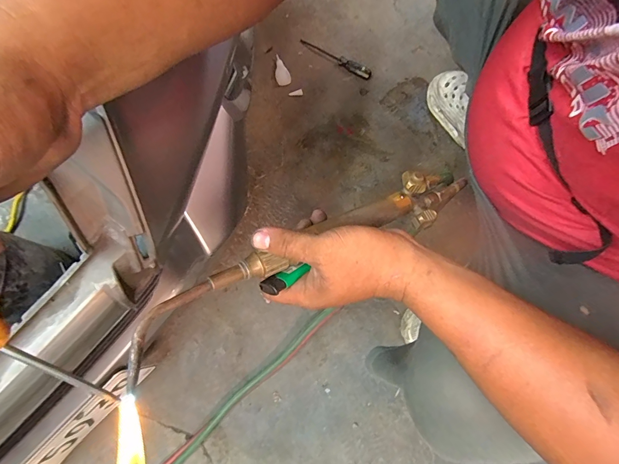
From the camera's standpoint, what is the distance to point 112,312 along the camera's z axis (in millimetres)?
388

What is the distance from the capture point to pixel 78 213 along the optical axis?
1.019ft

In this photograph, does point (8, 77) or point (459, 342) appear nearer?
point (8, 77)

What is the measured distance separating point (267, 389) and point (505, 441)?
0.51 m

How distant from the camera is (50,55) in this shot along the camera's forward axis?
0.16 meters

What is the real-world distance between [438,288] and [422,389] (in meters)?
0.11

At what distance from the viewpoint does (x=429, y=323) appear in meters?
0.27

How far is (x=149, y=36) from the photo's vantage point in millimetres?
200

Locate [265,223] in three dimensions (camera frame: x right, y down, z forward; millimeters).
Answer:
(-100, -20, 786)

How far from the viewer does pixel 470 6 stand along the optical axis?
486mm

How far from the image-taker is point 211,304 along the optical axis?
737mm

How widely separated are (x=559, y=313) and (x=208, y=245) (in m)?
0.42

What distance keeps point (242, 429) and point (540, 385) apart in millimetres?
618

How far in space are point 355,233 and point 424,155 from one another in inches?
23.95

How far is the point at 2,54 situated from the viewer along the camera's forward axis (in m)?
0.14

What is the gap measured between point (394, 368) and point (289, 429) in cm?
40.6

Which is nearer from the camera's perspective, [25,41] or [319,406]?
[25,41]

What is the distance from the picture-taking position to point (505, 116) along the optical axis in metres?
0.36

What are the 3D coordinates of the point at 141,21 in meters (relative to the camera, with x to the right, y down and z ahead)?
(-0.094, -0.118, 0.193)

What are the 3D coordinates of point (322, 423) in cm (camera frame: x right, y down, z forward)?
(2.5, 38.5, 69.4)

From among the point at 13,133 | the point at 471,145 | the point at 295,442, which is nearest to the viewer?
the point at 13,133

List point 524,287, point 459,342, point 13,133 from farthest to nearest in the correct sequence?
point 524,287, point 459,342, point 13,133

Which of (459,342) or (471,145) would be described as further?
(471,145)
